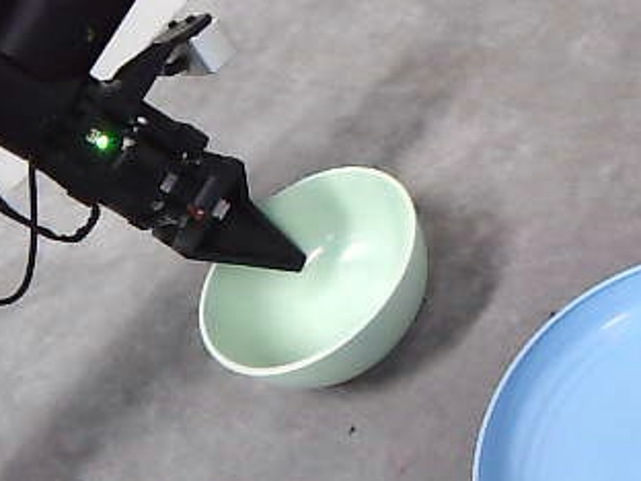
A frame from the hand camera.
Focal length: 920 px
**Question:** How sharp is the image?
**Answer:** Slightly soft and grainy

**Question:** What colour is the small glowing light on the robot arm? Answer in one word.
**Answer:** Green

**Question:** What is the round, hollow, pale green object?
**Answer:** It is a bowl.

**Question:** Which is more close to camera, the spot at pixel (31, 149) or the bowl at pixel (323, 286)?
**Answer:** spot at pixel (31, 149)

